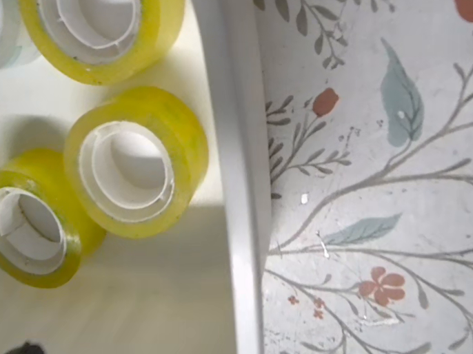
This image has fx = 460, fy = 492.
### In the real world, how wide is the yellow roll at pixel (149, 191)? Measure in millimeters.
49 mm

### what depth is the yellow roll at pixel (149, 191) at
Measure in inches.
6.7 in

